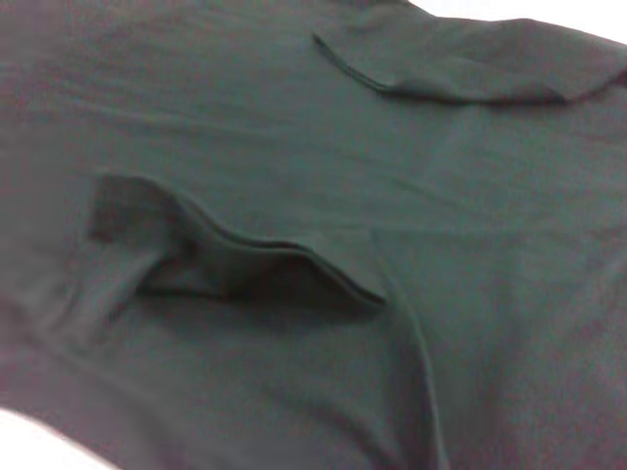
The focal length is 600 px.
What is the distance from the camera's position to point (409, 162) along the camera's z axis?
36.3 centimetres

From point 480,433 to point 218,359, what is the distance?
11.1cm

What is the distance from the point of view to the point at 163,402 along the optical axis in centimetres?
24.4

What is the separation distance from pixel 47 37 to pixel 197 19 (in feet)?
0.395

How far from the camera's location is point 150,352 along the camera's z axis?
0.262 meters

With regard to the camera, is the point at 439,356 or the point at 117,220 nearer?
the point at 439,356

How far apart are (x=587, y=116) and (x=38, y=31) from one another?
0.421 meters

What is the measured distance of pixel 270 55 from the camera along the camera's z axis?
0.464 m

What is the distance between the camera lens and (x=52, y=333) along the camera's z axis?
0.270 metres

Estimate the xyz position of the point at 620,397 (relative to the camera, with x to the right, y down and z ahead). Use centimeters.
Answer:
(12.7, 6.4, 24.4)

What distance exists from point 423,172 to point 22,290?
225mm

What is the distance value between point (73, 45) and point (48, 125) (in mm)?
112

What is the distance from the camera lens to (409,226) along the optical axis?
31.9 cm

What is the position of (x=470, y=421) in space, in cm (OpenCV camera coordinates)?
(6.4, 7.2, 23.6)

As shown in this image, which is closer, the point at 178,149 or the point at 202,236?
the point at 202,236

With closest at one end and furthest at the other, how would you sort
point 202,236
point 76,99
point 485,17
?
point 202,236, point 76,99, point 485,17

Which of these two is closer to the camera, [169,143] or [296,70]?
[169,143]

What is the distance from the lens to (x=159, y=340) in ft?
0.876

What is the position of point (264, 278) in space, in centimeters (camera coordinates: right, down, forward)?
(-2.0, 1.9, 28.4)

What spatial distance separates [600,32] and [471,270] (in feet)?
1.012

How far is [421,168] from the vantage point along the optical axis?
35.7 cm

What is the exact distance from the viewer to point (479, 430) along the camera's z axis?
23.3 centimetres

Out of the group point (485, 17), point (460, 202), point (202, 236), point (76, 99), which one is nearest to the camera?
point (202, 236)
